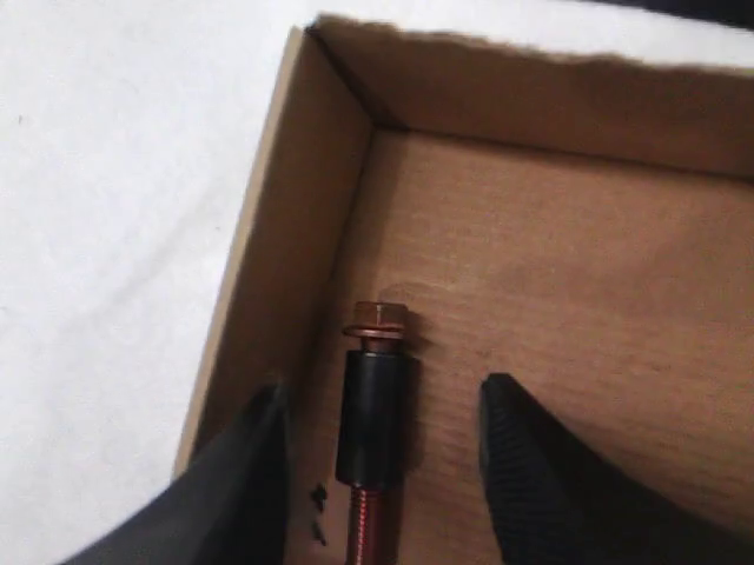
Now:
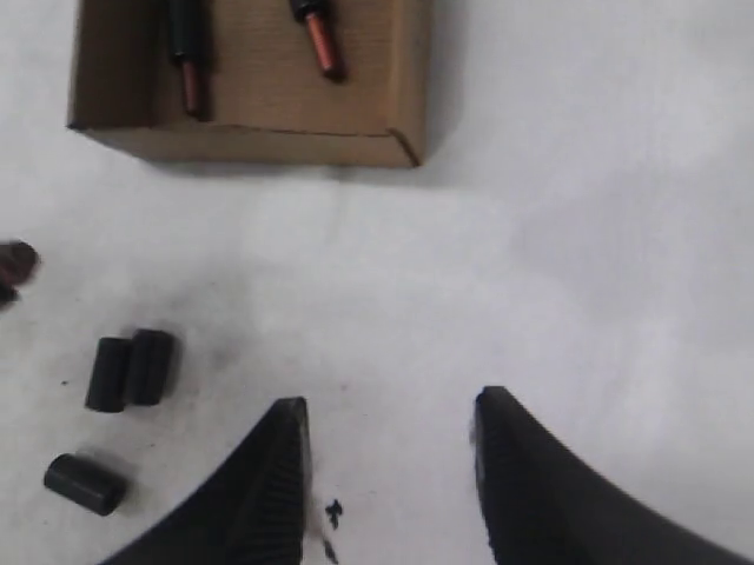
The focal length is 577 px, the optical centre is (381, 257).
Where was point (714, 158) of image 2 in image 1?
out of view
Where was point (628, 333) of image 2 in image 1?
out of view
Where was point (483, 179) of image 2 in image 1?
out of view
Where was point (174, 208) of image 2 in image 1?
out of view
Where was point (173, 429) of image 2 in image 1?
out of view
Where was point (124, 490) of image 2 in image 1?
out of view
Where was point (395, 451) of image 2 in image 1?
out of view
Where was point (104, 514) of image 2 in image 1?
out of view
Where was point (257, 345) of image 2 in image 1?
out of view
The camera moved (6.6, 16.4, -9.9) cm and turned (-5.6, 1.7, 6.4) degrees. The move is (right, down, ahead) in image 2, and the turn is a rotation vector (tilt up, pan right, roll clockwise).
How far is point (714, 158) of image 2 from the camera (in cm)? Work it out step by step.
Same point in image 1: out of view, so can't triangulate
Estimated depth ≈ 24.0 cm
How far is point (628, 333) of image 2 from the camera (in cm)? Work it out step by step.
Same point in image 1: out of view, so can't triangulate
Estimated depth ≈ 24.3 cm
